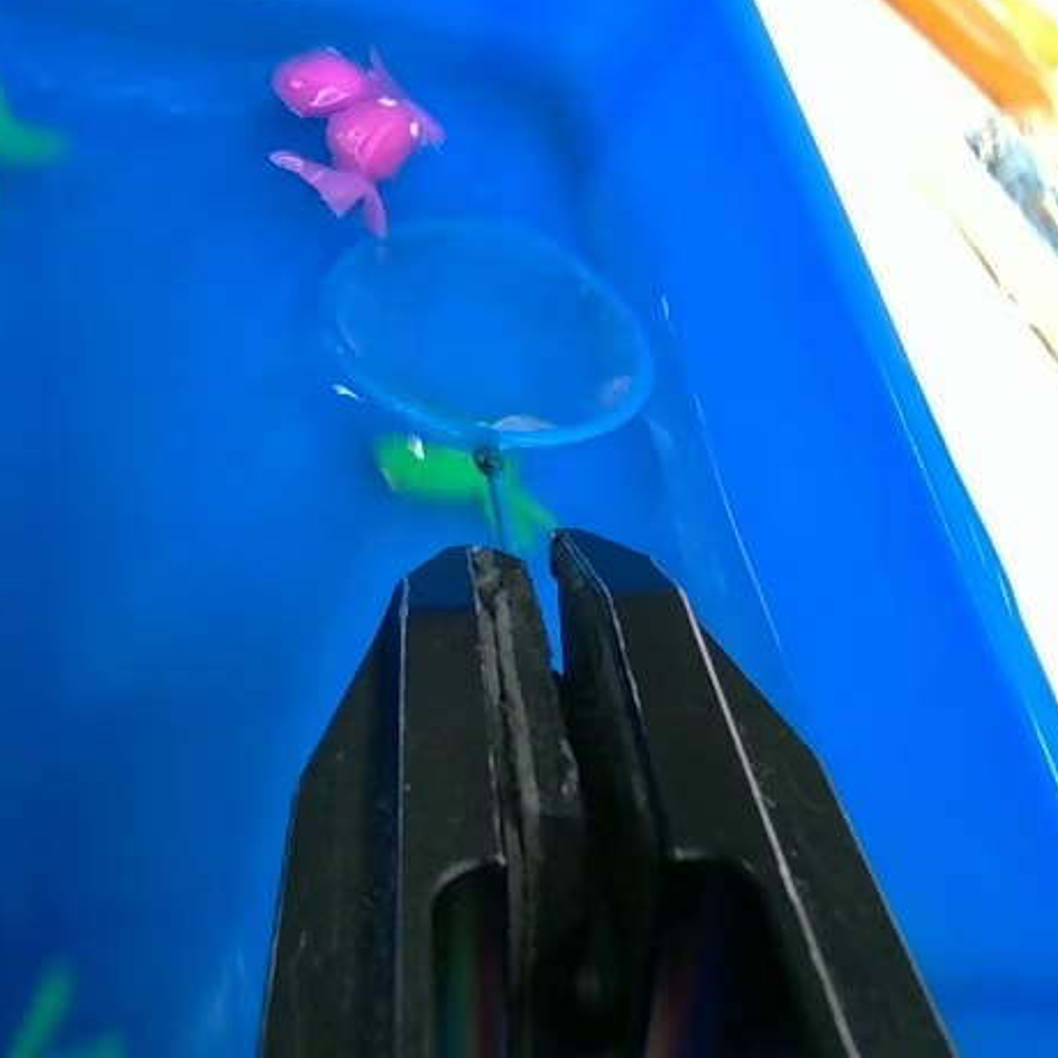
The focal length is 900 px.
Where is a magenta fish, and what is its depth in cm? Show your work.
Pixel: (376, 125)
Endpoints: (277, 69), (397, 167)
Size in the image = √((397 − 277)² + (167 − 69)²) = 155 px
Physical size ≈ 3.3 cm
Depth = focal length × physical size / size in the image = 900 × 3.3 / 155 = 19.2 cm
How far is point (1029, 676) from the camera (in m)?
0.141
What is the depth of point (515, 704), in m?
0.067
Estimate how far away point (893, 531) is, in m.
0.159
